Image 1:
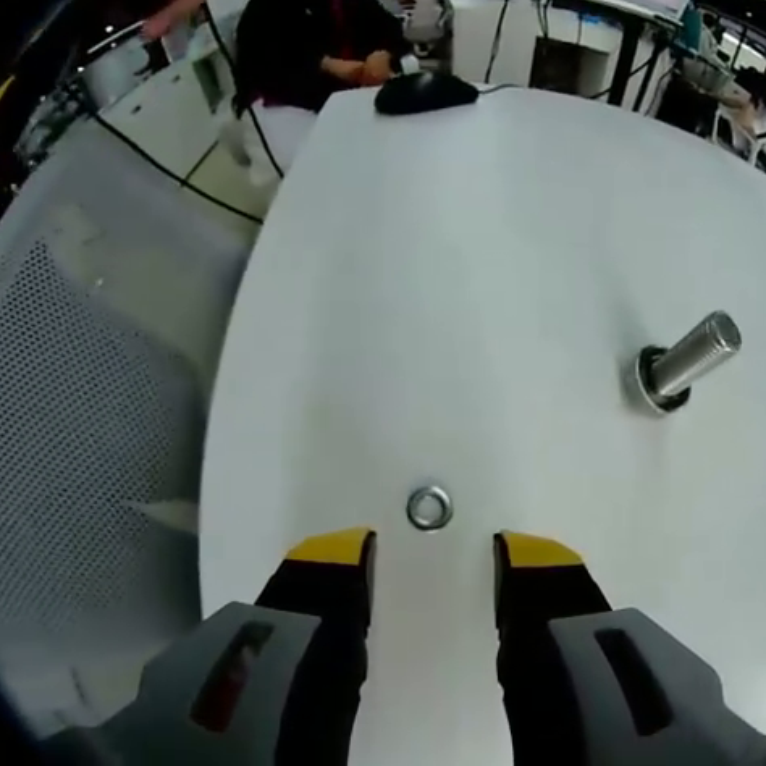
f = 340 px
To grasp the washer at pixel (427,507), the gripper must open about 1.9 cm.
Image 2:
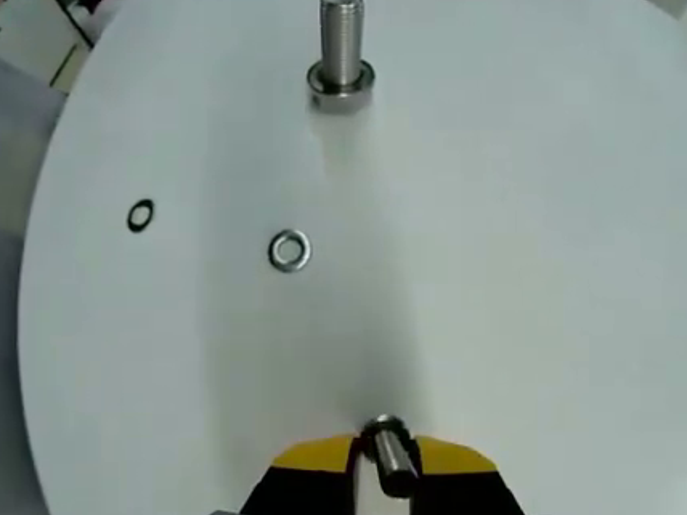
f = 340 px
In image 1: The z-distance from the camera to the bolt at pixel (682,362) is 10.9 cm.
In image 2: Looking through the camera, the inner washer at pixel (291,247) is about 14.7 cm away.
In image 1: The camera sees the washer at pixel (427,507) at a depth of 13.4 cm.
